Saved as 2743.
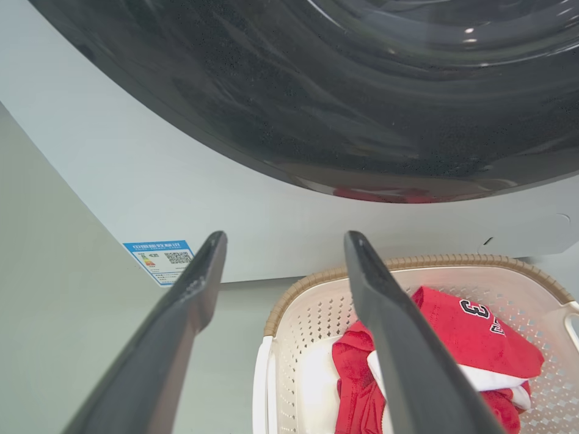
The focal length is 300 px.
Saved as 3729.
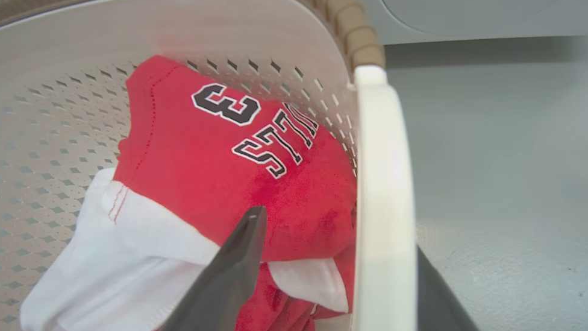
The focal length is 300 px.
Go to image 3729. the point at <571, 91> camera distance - 19.9 cm.
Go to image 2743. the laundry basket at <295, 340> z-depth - 31.9 cm.
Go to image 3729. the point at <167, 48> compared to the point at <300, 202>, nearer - The point at <300, 202>.
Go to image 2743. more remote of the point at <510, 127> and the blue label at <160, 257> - The blue label at <160, 257>.
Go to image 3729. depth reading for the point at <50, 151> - 23.6 cm.
